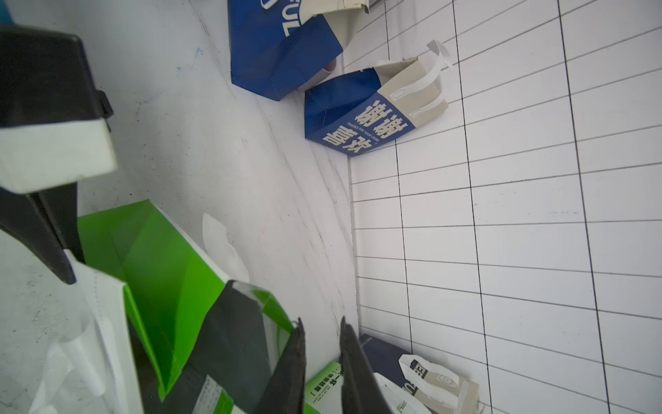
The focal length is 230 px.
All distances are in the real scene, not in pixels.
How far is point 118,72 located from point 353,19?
1.065 feet

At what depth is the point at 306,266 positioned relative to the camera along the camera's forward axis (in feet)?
1.749

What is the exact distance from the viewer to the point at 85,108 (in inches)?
3.24

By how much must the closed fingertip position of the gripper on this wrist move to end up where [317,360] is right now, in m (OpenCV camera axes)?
(-0.011, 0.282, 0.442)

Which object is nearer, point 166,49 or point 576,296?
point 166,49

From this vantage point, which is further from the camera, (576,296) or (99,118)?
(576,296)

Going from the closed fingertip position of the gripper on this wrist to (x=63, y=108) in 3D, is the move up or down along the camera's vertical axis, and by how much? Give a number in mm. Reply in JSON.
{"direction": "up", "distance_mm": 82}

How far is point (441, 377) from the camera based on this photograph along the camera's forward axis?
48.0cm

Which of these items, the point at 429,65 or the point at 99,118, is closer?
the point at 99,118

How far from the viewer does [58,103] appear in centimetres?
7.8

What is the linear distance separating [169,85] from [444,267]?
2.085 feet

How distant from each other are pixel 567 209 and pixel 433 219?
22.6 cm

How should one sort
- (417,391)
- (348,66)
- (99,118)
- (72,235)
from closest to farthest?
(99,118) < (72,235) < (417,391) < (348,66)

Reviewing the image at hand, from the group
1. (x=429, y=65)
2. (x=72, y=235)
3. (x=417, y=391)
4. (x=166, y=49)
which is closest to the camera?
(x=72, y=235)

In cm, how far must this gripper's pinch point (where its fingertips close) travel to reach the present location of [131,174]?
34.8

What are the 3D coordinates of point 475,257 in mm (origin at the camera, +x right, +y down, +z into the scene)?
(336, 103, 504)

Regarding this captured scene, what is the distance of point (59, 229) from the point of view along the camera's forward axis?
0.139 metres

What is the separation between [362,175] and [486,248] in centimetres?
34.9

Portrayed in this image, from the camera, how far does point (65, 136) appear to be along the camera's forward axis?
8.0 cm

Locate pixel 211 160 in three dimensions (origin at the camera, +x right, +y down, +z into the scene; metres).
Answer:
(-0.187, -0.073, 0.392)

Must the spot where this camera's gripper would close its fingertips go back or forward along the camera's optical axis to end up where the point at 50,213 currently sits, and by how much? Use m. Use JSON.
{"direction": "forward", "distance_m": 0.039}

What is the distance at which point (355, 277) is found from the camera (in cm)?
66.4

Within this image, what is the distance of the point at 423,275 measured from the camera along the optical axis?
1.894 ft

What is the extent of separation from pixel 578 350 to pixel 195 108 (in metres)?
0.761

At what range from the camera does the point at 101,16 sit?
302 mm

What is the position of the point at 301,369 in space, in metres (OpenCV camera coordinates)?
(-0.006, 0.046, 0.071)

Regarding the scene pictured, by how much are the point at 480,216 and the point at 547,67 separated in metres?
0.282
